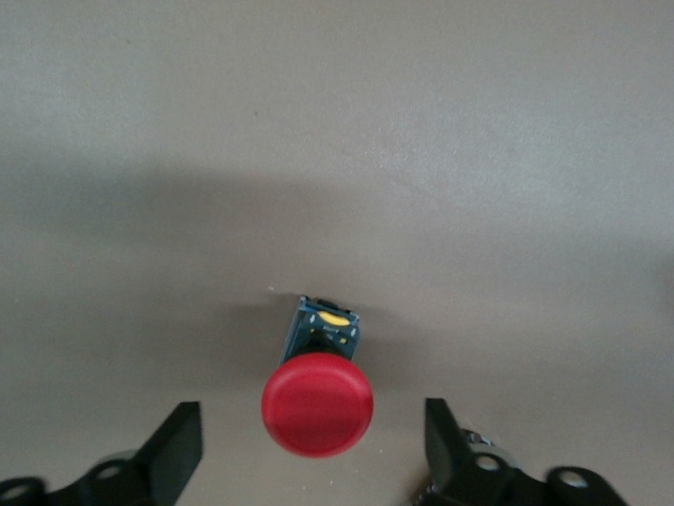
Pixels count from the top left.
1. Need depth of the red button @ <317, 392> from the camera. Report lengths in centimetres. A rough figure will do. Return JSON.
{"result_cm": 14}
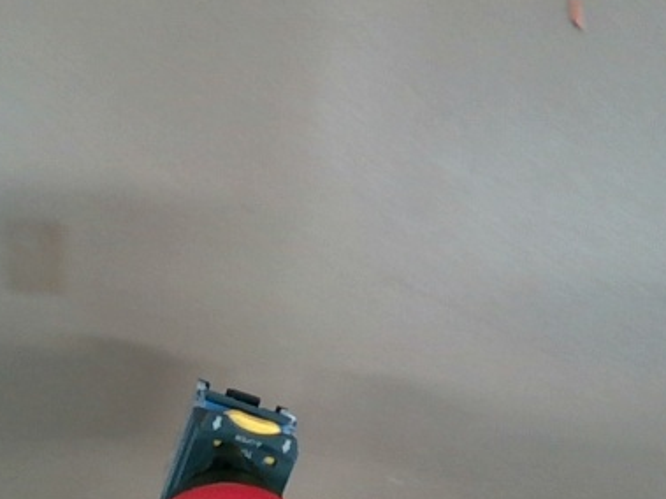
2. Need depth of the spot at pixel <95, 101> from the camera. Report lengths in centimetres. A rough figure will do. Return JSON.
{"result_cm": 26}
